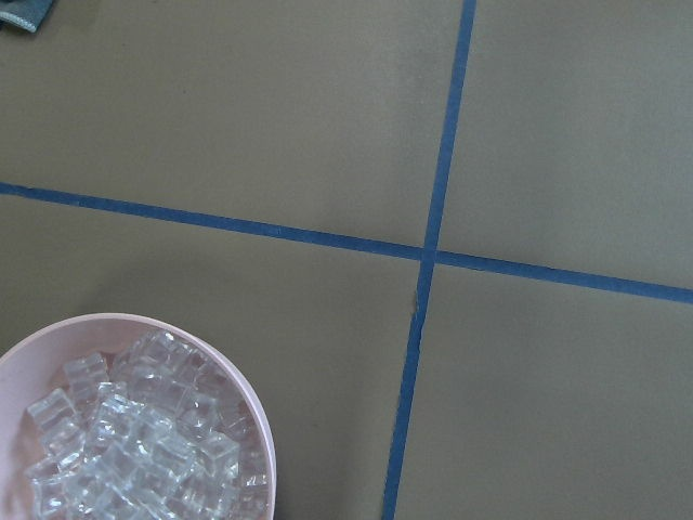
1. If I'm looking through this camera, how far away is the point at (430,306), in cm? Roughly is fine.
38 cm.
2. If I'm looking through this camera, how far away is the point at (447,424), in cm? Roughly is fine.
37 cm.
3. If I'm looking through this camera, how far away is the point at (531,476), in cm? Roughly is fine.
36 cm.
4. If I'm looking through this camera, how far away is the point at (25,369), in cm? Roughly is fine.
32 cm.
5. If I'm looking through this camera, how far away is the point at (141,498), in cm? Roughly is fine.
32 cm.
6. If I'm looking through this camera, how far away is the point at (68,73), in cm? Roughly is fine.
43 cm.
